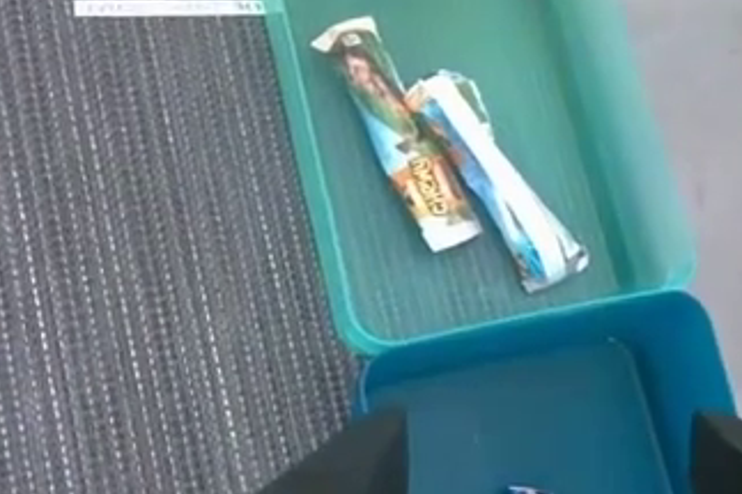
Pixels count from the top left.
- State the lateral offset of the blue bin at (607, 417) with respect to the gripper tips. No need to be exact.
- Right 61mm
- Along the direction of approach, how far does the blue bin at (607, 417) lie ahead of the tips? No need to be exact.
- 281mm
